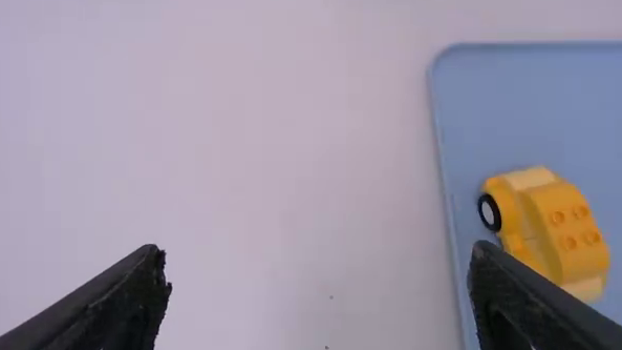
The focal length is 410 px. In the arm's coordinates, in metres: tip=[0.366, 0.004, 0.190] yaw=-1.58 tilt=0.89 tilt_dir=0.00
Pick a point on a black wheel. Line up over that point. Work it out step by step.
Black wheel: pixel (490, 212)
Going straight down, the gripper lands at: (320, 295)
Error right in the image ≈ 0.128 m
Error up in the image ≈ 0.054 m
Image right, in the arm's axes = (cos(yaw), sin(yaw)) = (cos(-1.58), sin(-1.58)) = (-0.009, -1.000)
Image up, in the arm's axes = (-sin(yaw), cos(yaw)) = (1.000, -0.009)
Move = error right × image right + error up × image up = 0.128 × (-0.009, -1.000) + 0.054 × (1.000, -0.009) = (0.053, -0.128) m
Target = tip + move = (0.366, 0.004) + (0.053, -0.128) = (0.419, -0.124) m
Distance to move = √(0.053² + (-0.128)²) = 0.139 m
Lined up before the move (within 0.02 m)? 0.139 ≥ 0.02, so no
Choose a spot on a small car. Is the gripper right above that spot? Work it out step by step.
Small car: pixel (533, 217)
Going straight down, the gripper lands at: (320, 295)
Error right in the image ≈ 0.144 m
Error up in the image ≈ 0.045 m
Image right, in the arm's axes = (cos(yaw), sin(yaw)) = (cos(-1.58), sin(-1.58)) = (-0.009, -1.000)
Image up, in the arm's axes = (-sin(yaw), cos(yaw)) = (1.000, -0.009)
Move = error right × image right + error up × image up = 0.144 × (-0.009, -1.000) + 0.045 × (1.000, -0.009) = (0.044, -0.144) m
Target = tip + move = (0.366, 0.004) + (0.044, -0.144) = (0.410, -0.140) m
Distance to move = √(0.044² + (-0.144)²) = 0.151 m
Lined up (within 0.02 m)? 0.151 ≥ 0.02, so no
